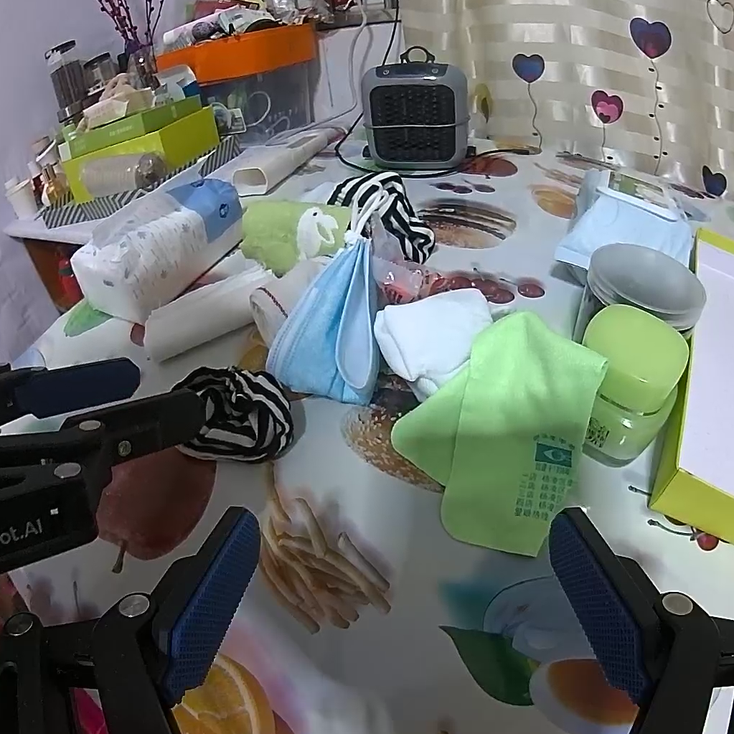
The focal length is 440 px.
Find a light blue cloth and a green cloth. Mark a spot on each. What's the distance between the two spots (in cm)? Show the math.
Light blue cloth: at (325, 352), depth ≈ 21.5 cm
Green cloth: at (501, 436), depth ≈ 19.8 cm
Gap across the image ≈ 9.2 cm
Depth gap = 21.5 - 19.8 = 1.7 cm
Total distance = √(gap across the image² + depth gap²) = √(9.2² + 1.7²) = 9.4 cm
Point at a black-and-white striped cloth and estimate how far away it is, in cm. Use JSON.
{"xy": [245, 407], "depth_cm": 20.2}
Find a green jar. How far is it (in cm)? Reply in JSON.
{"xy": [644, 352], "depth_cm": 16.4}
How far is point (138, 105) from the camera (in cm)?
49.5
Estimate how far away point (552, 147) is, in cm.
55.4
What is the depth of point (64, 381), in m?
0.14
